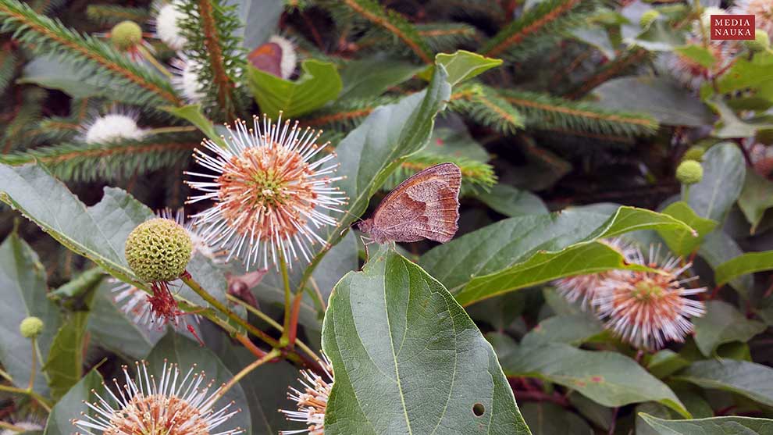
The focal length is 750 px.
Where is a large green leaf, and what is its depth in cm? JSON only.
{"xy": [536, 251], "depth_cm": 18.2}
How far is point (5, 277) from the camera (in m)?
0.22
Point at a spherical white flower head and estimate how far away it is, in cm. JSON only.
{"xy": [266, 191], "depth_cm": 17.5}
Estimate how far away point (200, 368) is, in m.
0.18
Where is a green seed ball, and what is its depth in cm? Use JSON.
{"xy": [158, 250], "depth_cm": 15.5}
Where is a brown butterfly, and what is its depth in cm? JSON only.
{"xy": [418, 208], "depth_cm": 17.1}
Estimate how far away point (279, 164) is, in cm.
17.8
